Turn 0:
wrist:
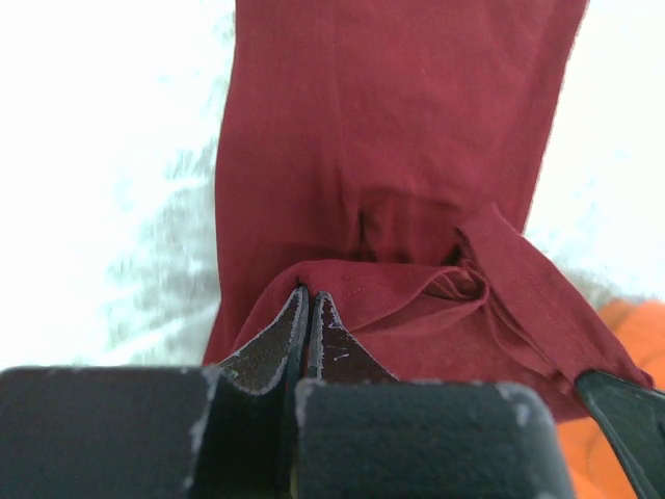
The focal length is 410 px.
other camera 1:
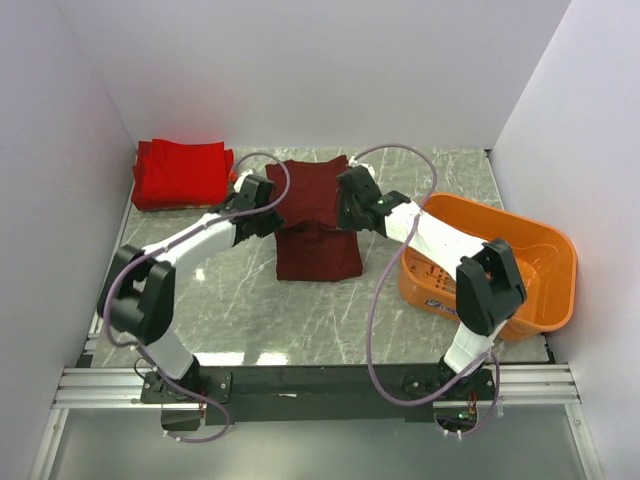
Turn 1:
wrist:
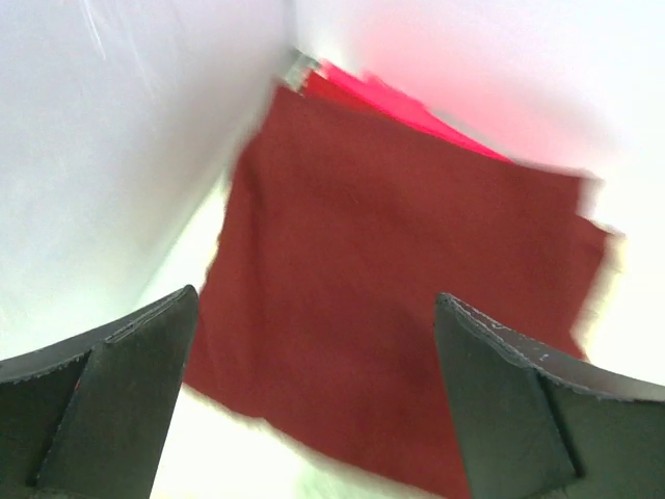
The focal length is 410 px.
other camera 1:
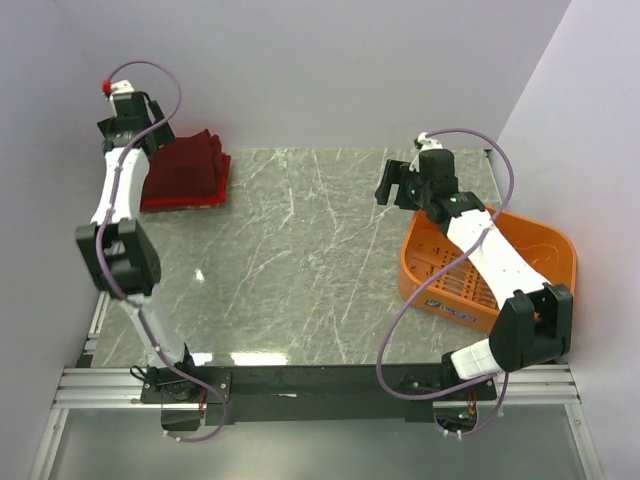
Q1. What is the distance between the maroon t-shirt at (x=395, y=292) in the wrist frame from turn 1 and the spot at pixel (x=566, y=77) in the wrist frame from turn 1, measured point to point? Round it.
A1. 18 centimetres

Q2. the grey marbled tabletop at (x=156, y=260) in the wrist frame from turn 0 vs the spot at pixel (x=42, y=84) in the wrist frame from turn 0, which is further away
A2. the grey marbled tabletop at (x=156, y=260) in the wrist frame from turn 0

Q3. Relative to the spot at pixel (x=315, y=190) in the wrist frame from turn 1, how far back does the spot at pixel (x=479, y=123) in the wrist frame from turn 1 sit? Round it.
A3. 6 centimetres

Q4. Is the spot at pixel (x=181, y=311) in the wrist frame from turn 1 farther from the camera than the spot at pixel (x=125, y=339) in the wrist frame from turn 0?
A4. no

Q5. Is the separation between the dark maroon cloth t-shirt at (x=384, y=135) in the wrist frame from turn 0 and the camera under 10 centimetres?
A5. no

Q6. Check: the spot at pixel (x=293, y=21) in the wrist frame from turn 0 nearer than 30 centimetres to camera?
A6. yes

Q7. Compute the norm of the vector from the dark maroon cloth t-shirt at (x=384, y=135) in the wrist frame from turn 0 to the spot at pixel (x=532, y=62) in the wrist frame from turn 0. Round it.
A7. 13 centimetres

